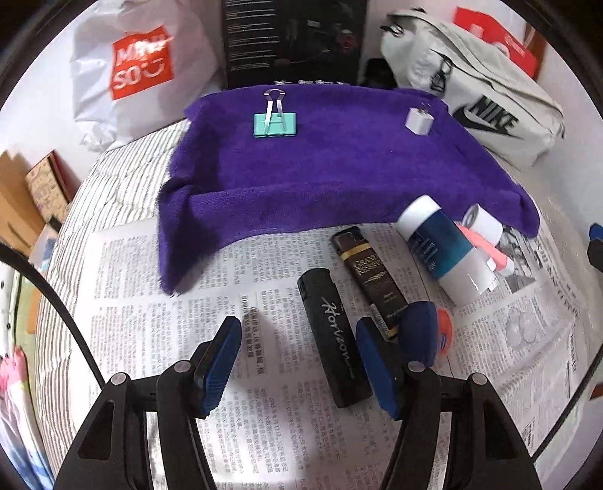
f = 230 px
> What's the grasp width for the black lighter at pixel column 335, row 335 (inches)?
I'd say 0.8 in.
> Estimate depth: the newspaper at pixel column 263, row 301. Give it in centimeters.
It's roughly 13.6 cm from the lens.
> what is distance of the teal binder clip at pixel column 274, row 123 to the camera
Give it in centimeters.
Close to 20.8 cm.
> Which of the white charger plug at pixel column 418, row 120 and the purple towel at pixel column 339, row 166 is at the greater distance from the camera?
My answer is the white charger plug.
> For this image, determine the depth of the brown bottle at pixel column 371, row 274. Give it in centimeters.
Approximately 13.6 cm.
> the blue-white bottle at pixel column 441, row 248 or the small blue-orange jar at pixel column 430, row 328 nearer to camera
The small blue-orange jar is nearer.
